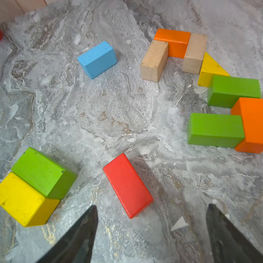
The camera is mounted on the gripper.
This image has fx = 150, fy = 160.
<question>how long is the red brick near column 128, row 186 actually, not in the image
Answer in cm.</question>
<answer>5.8 centimetres</answer>
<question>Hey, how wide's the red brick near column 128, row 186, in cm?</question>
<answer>2.8 centimetres</answer>
